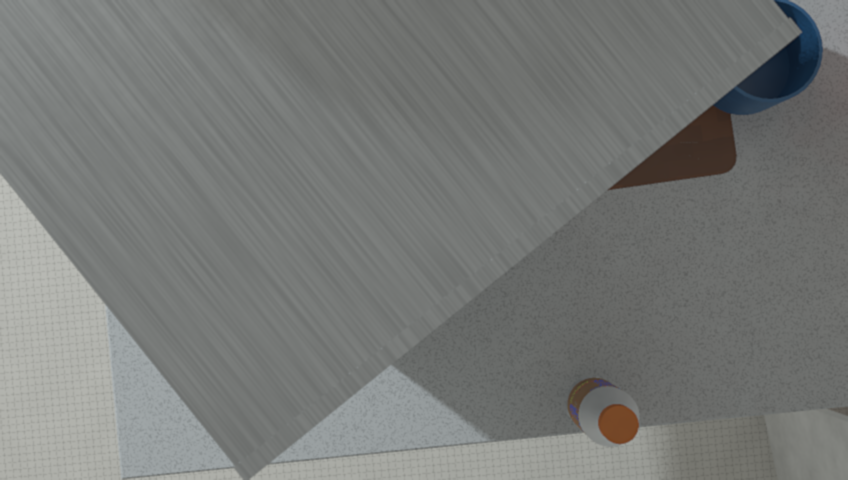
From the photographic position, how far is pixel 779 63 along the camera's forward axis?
100.7 centimetres

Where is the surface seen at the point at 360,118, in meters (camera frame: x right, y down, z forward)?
(-0.020, -0.039, 0.352)

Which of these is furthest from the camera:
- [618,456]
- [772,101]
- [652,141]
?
[618,456]

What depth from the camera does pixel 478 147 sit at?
352mm

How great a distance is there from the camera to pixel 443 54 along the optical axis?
353 millimetres

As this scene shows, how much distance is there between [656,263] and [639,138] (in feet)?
2.205

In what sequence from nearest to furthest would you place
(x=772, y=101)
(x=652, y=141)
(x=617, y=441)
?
(x=652, y=141) < (x=617, y=441) < (x=772, y=101)

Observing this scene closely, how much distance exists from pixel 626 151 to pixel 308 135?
0.102 meters

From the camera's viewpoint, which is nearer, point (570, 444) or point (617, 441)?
point (617, 441)

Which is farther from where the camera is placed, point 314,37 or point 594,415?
point 594,415

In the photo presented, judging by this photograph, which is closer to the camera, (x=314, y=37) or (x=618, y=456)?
(x=314, y=37)

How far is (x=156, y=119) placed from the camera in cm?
35.2

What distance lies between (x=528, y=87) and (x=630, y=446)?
1633 millimetres

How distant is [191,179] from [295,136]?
0.118 ft

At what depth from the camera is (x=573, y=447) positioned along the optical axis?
1.901 meters

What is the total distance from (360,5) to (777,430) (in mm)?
1654

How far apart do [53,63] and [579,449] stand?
1649mm

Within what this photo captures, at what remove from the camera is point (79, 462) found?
1.897 m

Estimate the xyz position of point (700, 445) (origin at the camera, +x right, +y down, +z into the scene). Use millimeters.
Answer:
(476, 354, 1902)

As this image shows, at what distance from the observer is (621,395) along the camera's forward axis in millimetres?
898

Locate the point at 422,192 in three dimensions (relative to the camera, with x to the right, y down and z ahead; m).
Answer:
(0.000, -0.015, 0.352)

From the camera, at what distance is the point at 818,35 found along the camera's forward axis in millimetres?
932

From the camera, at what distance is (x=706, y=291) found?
100.7cm
